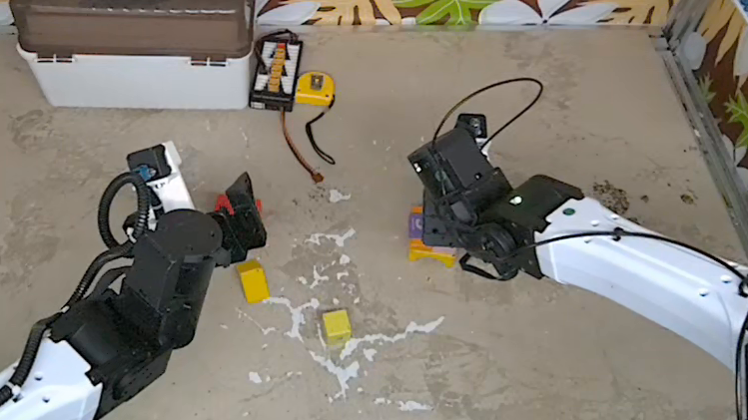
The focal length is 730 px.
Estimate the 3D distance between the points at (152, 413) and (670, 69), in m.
0.969
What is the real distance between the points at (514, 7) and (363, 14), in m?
0.257
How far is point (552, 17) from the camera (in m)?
1.264
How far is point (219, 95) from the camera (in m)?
1.108
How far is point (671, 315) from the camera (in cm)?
52.2
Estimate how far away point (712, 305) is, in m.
0.488
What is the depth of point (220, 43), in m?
1.018
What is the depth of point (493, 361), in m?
0.883
